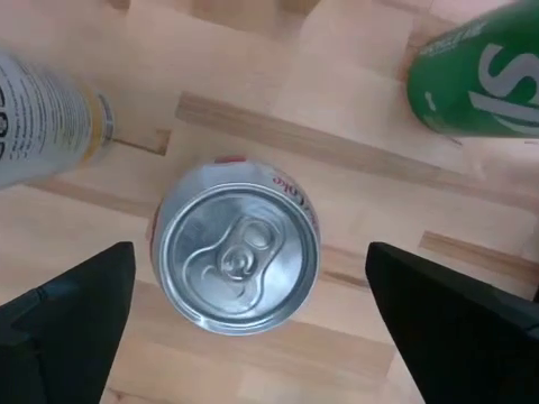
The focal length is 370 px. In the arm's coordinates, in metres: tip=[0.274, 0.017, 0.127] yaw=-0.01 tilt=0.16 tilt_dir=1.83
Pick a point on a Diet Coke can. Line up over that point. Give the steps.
Diet Coke can: at (236, 262)
Where the gripper would land: (259, 246)
Gap right in the image: about -0.008 m
Gap up in the image: about -0.006 m
Image right, in the arm's axes = (cos(yaw), sin(yaw)) = (cos(-0.01), sin(-0.01)) = (1.000, -0.010)
Image up, in the arm's axes = (-sin(yaw), cos(yaw)) = (0.010, 1.000)
Move = gap right * image right + gap up * image up = -0.008 * (1.000, -0.010) + (-0.006) * (0.010, 1.000) = (-0.008, -0.006) m
Target = tip + move = (0.274, 0.017) + (-0.008, -0.006) = (0.266, 0.011) m
Length of the move = sqrt((-0.008)^2 + (-0.006)^2) = 0.010 m
Lined up before moving (within 0.02 m)? 0.010 < 0.02, so yes
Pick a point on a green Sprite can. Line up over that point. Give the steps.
Green Sprite can: at (498, 73)
Where the gripper would land: (259, 246)
Gap right in the image: about 0.103 m
Gap up in the image: about 0.061 m
Image right, in the arm's axes = (cos(yaw), sin(yaw)) = (cos(-0.01), sin(-0.01)) = (1.000, -0.010)
Image up, in the arm's axes = (-sin(yaw), cos(yaw)) = (0.010, 1.000)
Move = gap right * image right + gap up * image up = 0.103 * (1.000, -0.010) + 0.061 * (0.010, 1.000) = (0.104, 0.060) m
Target = tip + move = (0.274, 0.017) + (0.104, 0.060) = (0.378, 0.077) m
Length of the move = sqrt(0.104^2 + 0.060^2) = 0.120 m
Lined up before moving (within 0.02 m)? 0.120 >= 0.02, so no
